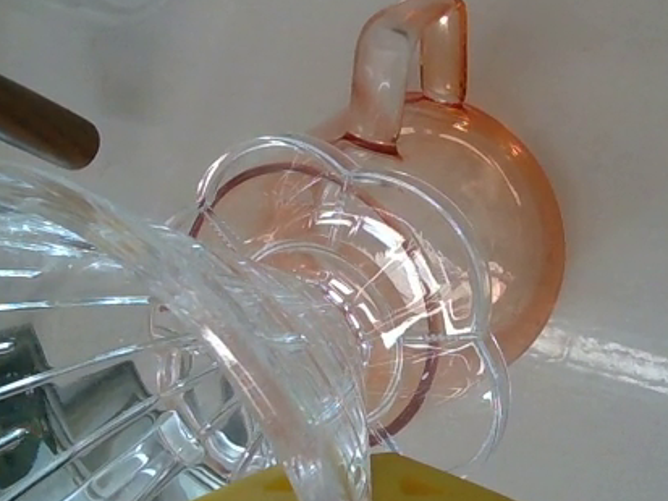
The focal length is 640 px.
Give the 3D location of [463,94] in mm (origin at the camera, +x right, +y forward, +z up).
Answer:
(42, 206, 51)

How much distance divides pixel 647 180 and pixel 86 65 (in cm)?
23.8

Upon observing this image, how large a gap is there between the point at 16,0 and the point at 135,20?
0.242 feet

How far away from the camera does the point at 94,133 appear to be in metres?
0.257

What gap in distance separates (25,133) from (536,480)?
226 mm

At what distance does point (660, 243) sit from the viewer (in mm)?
195

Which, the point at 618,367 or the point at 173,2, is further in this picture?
the point at 173,2

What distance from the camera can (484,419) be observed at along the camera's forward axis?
9.32 inches

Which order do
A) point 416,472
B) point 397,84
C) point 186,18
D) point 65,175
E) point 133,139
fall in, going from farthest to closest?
point 65,175, point 133,139, point 186,18, point 397,84, point 416,472

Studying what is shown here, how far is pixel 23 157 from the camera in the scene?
1.058ft

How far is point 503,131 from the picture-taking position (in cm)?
20.7

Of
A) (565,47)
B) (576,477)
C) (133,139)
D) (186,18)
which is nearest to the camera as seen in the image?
(565,47)

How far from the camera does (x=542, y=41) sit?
0.647 feet

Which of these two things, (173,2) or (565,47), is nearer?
(565,47)

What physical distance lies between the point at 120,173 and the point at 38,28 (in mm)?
79

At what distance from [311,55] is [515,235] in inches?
3.97

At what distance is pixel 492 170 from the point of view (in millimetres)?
200

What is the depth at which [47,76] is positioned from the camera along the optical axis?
30.3 cm

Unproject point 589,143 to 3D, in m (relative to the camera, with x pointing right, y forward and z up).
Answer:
(0.080, 0.198, 0.034)

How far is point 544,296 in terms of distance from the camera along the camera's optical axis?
0.208 metres

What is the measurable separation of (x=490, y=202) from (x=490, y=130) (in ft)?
0.083

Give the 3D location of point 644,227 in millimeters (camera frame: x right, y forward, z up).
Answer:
(97, 196, 7)

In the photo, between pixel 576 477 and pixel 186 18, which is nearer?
pixel 576 477
